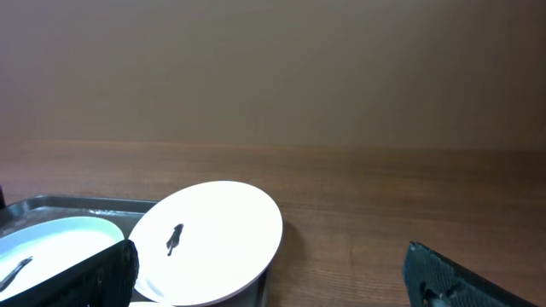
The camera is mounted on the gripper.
the bluish plate seen at (x=51, y=243) side relative to gripper (left/right):
left
camera depth of the bluish plate seen at (x=51, y=243):
350 mm
